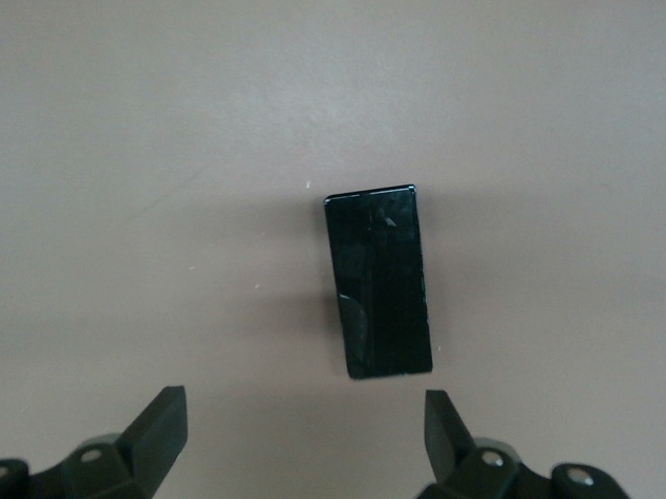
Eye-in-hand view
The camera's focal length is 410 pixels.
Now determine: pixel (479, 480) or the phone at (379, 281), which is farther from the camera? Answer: The phone at (379, 281).
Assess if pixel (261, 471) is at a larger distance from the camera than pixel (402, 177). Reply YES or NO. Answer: YES.
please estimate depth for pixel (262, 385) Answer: 35.7 centimetres.
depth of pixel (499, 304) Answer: 33.9 centimetres.
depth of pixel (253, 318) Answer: 34.4 centimetres.
